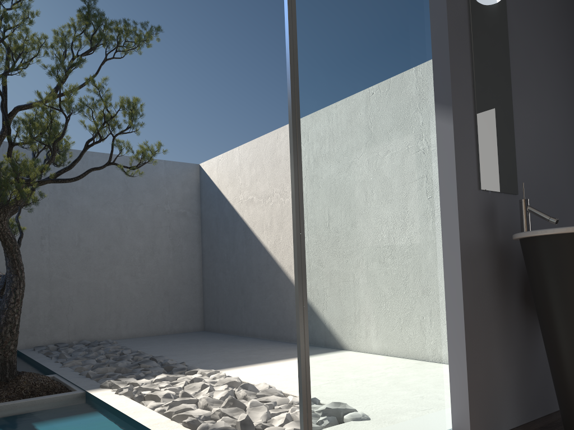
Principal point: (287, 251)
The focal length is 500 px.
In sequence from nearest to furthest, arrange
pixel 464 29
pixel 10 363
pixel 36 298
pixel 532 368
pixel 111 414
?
pixel 464 29, pixel 532 368, pixel 111 414, pixel 10 363, pixel 36 298

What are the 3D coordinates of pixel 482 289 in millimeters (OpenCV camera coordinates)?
(961, 188, 2440)

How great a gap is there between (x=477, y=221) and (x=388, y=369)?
88cm

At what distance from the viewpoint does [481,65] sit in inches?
100

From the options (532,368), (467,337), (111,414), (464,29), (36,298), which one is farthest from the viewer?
(36,298)

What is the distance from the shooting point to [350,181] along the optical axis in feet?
6.92

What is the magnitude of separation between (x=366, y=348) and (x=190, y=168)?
21.6 ft

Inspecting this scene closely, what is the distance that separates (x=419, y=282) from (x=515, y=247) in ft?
2.28

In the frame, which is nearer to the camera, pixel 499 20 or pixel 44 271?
pixel 499 20

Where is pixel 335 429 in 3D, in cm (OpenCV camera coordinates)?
(19, 71, 197)

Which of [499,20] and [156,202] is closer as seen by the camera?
[499,20]

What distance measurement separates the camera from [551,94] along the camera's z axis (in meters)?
3.01

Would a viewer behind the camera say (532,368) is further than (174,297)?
No

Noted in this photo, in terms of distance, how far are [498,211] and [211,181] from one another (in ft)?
19.3

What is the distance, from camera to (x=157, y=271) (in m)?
7.69

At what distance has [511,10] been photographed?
2.79m

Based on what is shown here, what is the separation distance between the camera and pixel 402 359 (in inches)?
88.0

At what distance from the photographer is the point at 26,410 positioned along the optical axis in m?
3.46

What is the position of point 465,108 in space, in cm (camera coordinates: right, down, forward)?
(88, -71, 246)

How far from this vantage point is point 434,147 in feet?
8.12

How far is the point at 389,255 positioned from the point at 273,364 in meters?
2.72

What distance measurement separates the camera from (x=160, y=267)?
7.72 meters

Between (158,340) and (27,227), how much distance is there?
2.32 m
